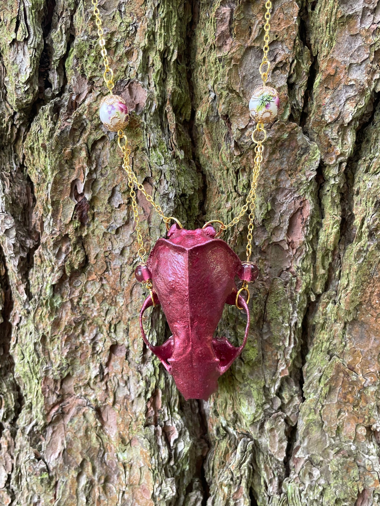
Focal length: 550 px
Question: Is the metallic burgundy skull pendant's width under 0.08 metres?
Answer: yes

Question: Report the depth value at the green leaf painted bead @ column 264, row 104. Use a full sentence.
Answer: From the look of it, the green leaf painted bead @ column 264, row 104 is 0.217 metres from the camera.

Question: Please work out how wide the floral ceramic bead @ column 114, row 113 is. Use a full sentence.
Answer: The true width of the floral ceramic bead @ column 114, row 113 is 0.012 metres.

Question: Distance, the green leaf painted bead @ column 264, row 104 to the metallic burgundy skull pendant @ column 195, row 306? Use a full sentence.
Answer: The segment joining the green leaf painted bead @ column 264, row 104 and the metallic burgundy skull pendant @ column 195, row 306 has a length of 0.083 metres.

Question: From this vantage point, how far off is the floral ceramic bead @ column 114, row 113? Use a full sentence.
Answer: From the look of it, the floral ceramic bead @ column 114, row 113 is 0.223 metres from the camera.

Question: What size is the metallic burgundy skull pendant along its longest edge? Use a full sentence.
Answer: In the real world, the longest dimension of the metallic burgundy skull pendant is about 0.066 metres.

